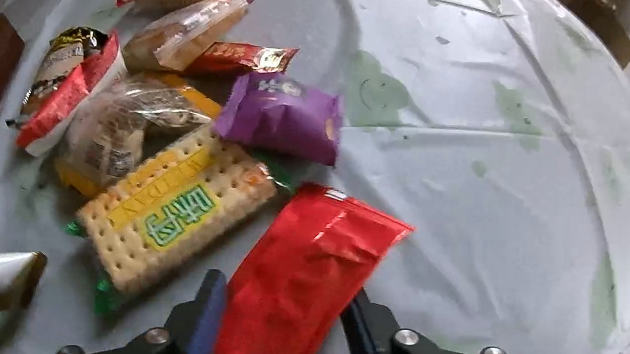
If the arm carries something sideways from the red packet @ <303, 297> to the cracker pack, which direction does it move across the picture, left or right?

left

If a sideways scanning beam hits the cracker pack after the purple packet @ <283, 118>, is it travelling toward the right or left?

left

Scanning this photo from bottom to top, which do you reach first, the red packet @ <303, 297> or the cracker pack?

the red packet

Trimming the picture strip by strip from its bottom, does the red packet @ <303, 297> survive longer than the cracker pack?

no

